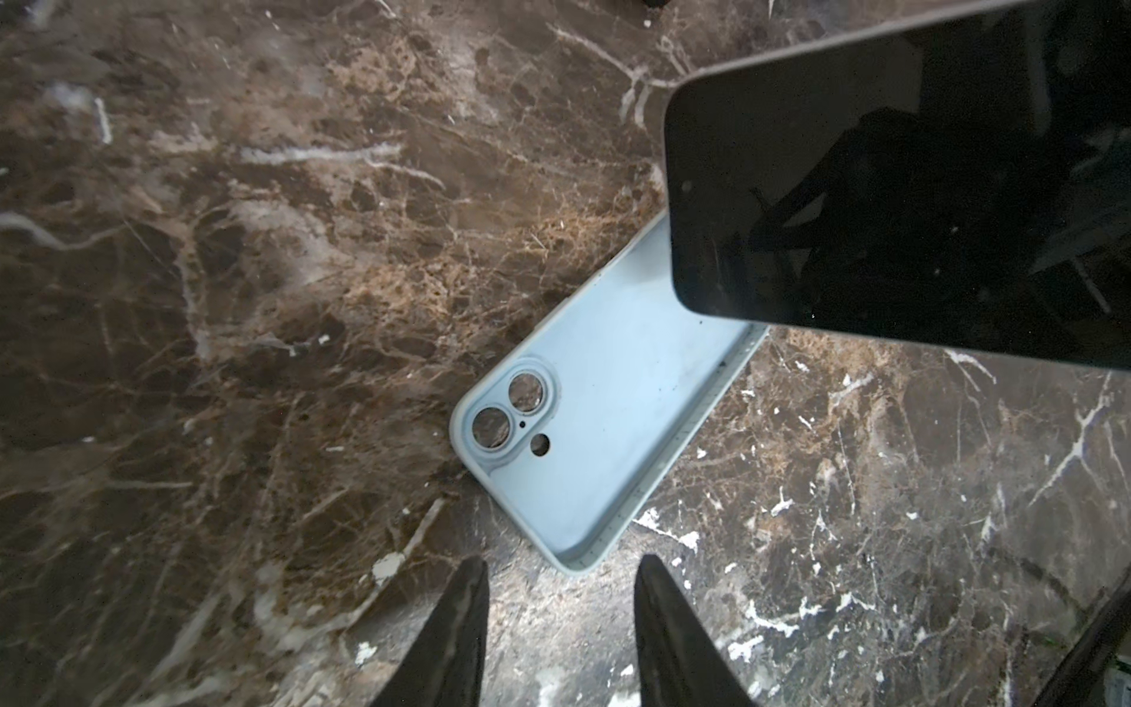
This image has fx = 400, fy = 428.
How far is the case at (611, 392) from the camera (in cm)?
16.2
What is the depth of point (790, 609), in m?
0.185
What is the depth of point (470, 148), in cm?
15.2
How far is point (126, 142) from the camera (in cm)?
11.3
